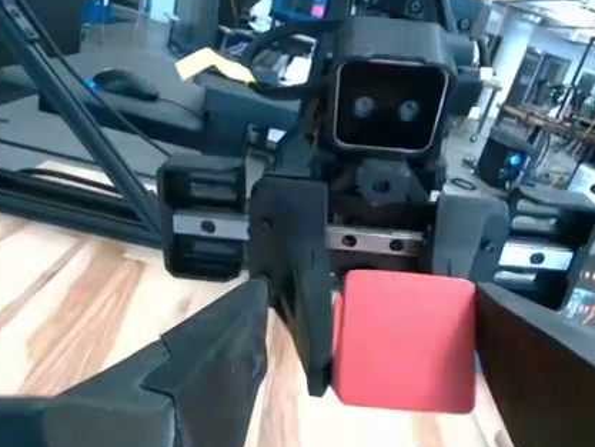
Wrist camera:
the spot at pixel <587, 374> range from camera: 2.5 inches
the spot at pixel <57, 263> range from camera: 19.3 inches
the spot at pixel <283, 410> range from camera: 15.2 inches
